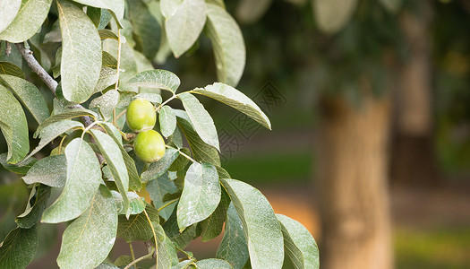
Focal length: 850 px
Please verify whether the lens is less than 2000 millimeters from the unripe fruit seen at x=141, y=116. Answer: Yes.
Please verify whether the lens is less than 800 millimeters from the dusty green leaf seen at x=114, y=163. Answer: No.
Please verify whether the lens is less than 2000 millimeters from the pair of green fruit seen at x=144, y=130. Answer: Yes.
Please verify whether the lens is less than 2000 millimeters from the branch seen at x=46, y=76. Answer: Yes.
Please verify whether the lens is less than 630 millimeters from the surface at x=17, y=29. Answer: No.
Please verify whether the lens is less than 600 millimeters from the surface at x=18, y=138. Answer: No.
